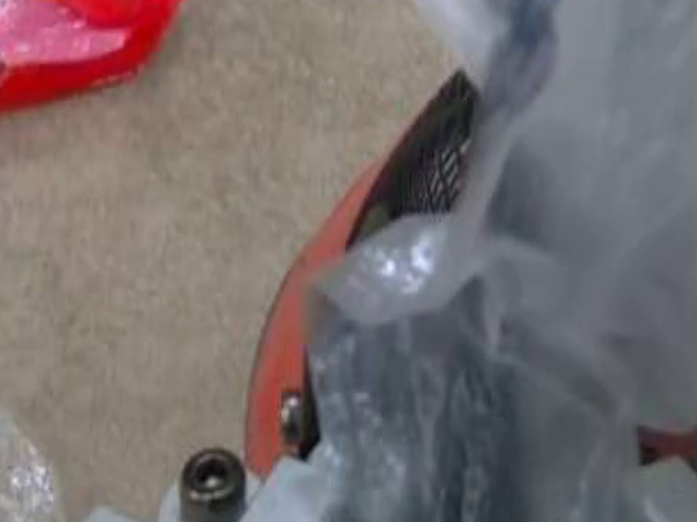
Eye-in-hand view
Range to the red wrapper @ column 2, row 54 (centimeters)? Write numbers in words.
Forty-five centimetres.
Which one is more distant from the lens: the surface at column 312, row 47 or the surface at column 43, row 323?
The surface at column 312, row 47.
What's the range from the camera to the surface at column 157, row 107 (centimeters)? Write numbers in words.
Fifty centimetres.
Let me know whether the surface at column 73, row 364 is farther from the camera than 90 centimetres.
Nope.
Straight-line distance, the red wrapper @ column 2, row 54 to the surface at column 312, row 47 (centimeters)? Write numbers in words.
Twenty-one centimetres.
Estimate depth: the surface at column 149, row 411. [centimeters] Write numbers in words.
Forty-three centimetres.
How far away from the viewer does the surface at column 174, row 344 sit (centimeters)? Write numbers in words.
Forty-five centimetres.
